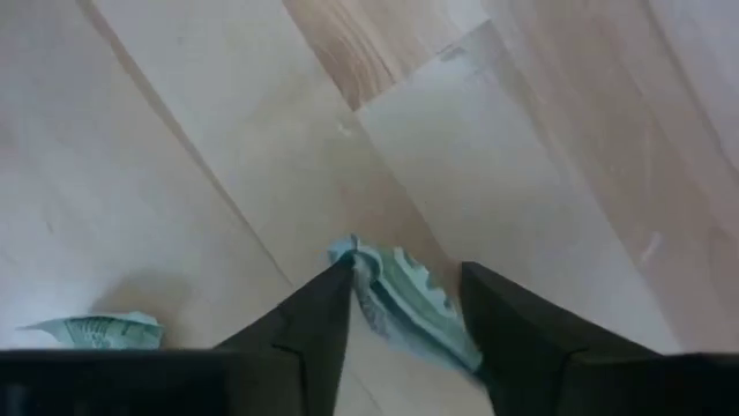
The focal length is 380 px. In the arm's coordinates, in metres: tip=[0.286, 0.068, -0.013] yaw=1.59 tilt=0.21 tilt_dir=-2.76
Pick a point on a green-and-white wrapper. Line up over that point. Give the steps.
Green-and-white wrapper: pixel (407, 303)
Spot straight below the gripper: (406, 273)
Offset right in the image ≈ 0.000 m
Offset up in the image ≈ -0.004 m
Image right, in the arm's axes = (cos(yaw), sin(yaw)) = (cos(1.59), sin(1.59)) = (-0.019, 1.000)
Image up, in the arm's axes = (-sin(yaw), cos(yaw)) = (-1.000, -0.019)
Move = offset right × image right + offset up × image up = 0.000 × (-0.019, 1.000) + (-0.004) × (-1.000, -0.019) = (0.004, 0.000) m
Goal = tip + move = (0.286, 0.068) + (0.004, 0.000) = (0.290, 0.068) m
Distance to move = √(0.004² + 0.000²) = 0.004 m
Lined up before the move (within 0.02 m)? 0.004 < 0.02, so yes
